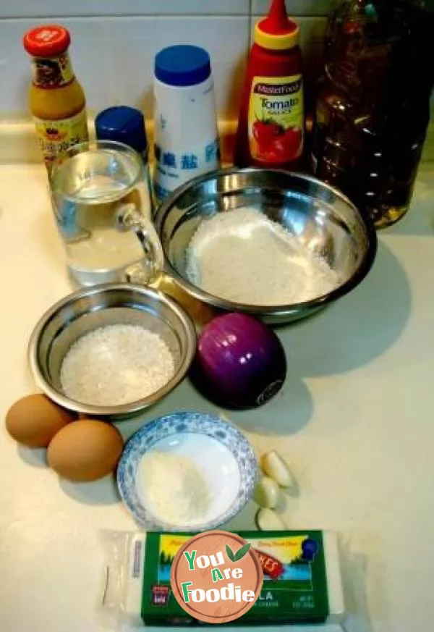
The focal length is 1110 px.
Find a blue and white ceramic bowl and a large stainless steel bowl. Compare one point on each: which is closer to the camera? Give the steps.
Blue and white ceramic bowl: pixel (205, 457), depth ≈ 90.4 cm
Large stainless steel bowl: pixel (283, 208), depth ≈ 108.6 cm
Depths: 90.4 < 108.6
Closer to the camera: blue and white ceramic bowl
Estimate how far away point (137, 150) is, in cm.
104.8
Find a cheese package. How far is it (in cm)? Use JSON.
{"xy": [282, 586], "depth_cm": 81.9}
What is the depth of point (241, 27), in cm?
105.8
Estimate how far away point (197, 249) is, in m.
1.06
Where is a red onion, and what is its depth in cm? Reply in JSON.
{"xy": [239, 362], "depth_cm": 91.3}
